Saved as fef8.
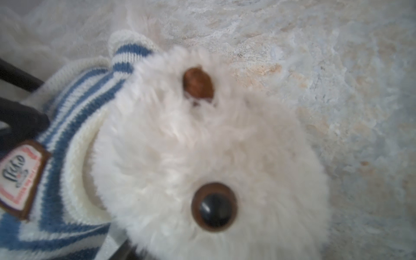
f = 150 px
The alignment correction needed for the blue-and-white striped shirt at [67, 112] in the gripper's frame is 8 centimetres to the left and 6 centimetres up.
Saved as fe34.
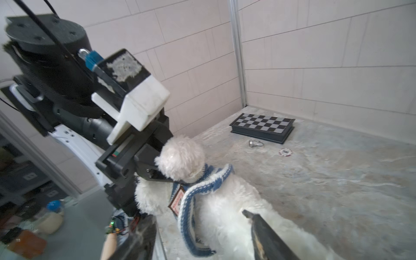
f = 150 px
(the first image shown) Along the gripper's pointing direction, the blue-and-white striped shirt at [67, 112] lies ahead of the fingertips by 2 centimetres.
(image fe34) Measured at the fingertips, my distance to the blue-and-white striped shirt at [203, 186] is 5 centimetres.
